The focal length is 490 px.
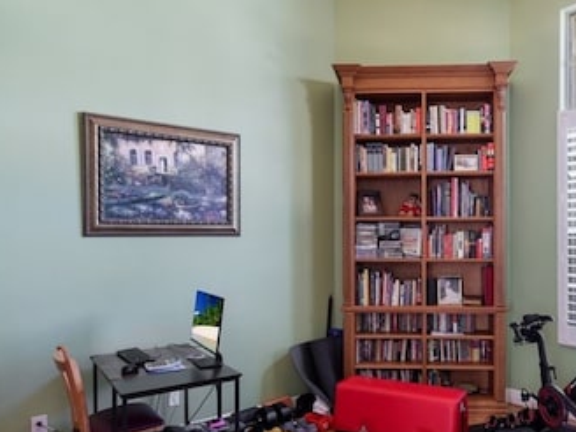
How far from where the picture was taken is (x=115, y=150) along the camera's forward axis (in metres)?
3.36

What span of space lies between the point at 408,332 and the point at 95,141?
8.53 feet

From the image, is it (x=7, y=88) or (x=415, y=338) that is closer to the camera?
(x=7, y=88)

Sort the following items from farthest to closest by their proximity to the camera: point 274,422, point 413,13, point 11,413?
point 413,13
point 274,422
point 11,413

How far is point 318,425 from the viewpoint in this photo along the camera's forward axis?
140 inches

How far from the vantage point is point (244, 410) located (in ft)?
12.2

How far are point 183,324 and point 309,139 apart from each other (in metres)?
1.79

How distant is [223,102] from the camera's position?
382 cm

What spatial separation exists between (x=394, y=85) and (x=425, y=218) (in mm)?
1103

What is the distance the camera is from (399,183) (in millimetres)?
4192

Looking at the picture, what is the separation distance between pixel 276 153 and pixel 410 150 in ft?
3.55

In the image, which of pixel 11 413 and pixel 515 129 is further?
pixel 515 129

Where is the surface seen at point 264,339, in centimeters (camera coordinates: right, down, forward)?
(-15, 98, 391)

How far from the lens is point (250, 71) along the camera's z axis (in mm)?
3959

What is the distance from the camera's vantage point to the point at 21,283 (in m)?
3.06

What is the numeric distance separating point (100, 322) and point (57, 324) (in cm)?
23

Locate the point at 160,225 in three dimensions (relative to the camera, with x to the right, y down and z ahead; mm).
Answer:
(-796, 78, 3500)

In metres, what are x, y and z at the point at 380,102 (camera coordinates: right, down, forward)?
(0.82, -0.96, 4.20)

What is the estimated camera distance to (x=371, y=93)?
4046 mm

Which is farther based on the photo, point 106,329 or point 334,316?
point 334,316

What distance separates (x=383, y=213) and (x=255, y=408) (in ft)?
6.08

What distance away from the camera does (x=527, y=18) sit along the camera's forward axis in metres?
3.91

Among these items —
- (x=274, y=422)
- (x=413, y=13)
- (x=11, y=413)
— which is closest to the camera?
(x=11, y=413)
